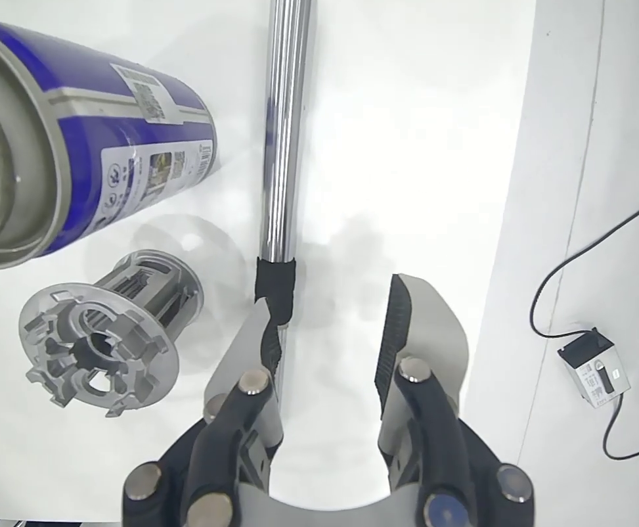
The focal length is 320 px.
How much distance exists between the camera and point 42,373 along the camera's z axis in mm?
115

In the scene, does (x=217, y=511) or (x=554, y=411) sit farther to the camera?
(x=554, y=411)

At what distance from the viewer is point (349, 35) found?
124 mm

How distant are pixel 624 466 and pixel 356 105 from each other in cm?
168.8

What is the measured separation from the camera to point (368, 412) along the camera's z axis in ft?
0.644

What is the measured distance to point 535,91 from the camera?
0.655 meters

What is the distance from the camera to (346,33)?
124 millimetres

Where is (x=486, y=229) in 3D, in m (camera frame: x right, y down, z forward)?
(0.083, -0.016, 0.154)

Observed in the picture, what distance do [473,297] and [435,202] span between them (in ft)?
0.196

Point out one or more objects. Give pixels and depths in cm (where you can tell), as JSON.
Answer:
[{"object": "rod", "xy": [283, 116], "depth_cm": 13.2}, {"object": "can", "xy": [65, 142]}]

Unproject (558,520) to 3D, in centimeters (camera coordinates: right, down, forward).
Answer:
(98.9, 106.6, 111.2)

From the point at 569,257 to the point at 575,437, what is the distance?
70.5 cm

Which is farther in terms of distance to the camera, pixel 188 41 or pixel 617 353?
pixel 617 353

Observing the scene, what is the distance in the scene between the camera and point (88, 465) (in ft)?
0.731

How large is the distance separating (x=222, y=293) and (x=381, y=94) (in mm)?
121

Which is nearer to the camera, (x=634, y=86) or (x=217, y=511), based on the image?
(x=217, y=511)

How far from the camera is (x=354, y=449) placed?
0.683 ft

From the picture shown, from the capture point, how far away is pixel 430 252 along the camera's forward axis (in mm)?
159
